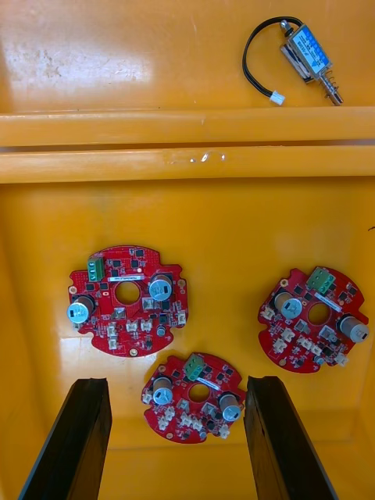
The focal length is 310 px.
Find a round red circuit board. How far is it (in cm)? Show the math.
Position in the image: (185, 420)
Opposite edges: (148, 404), (243, 391)
Size in pixels = √((243 - 148)² + (404 - 391)²) = 96 px
Physical size ≈ 8.8 cm
Distance from the camera = focal length · physical size / size in pixels = 310 · 8.8 / 96 = 28.4 cm
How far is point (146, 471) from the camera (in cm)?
29.1
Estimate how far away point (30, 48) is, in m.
0.189
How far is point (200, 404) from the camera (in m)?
0.275
